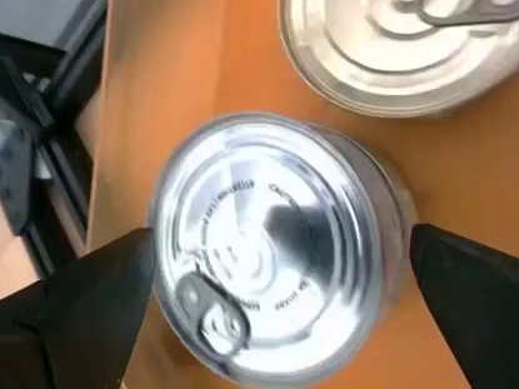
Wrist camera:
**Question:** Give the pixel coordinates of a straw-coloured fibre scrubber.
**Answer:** There isn't a straw-coloured fibre scrubber in this view.

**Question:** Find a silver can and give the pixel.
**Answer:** [270, 245]

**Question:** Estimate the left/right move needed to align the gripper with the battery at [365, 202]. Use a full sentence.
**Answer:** I can't answer that: there isn't a battery in the photo.

